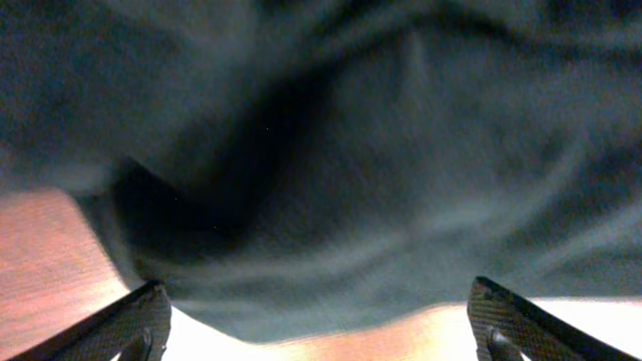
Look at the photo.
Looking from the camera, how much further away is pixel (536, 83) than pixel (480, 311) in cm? 3.9 cm
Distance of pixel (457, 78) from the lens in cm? 12.1 cm
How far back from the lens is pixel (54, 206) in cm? 12.6 cm
